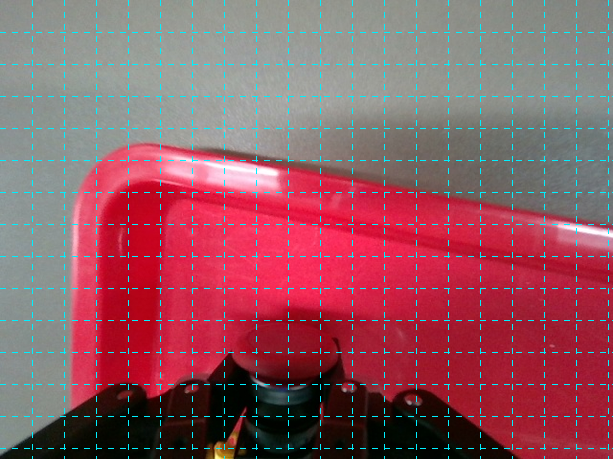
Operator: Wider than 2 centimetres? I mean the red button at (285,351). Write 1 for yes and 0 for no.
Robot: 1
